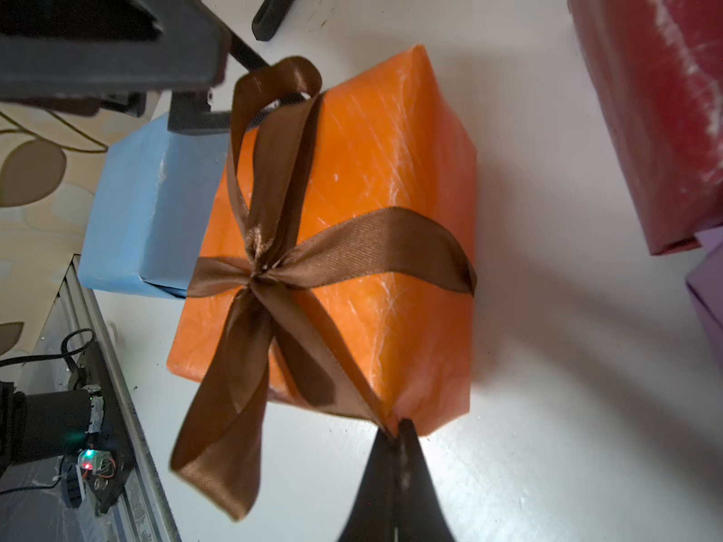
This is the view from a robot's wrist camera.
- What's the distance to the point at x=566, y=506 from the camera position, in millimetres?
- 125 millimetres.
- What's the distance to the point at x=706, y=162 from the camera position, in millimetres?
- 66 millimetres.
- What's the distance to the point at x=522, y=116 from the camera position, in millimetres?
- 160 millimetres.
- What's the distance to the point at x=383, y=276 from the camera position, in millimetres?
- 100 millimetres.
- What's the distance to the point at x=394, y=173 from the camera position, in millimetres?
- 106 millimetres.
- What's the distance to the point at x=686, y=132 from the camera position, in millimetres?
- 70 millimetres.
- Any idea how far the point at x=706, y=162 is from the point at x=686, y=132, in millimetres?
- 10 millimetres.
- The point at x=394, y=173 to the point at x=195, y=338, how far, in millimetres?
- 118 millimetres.
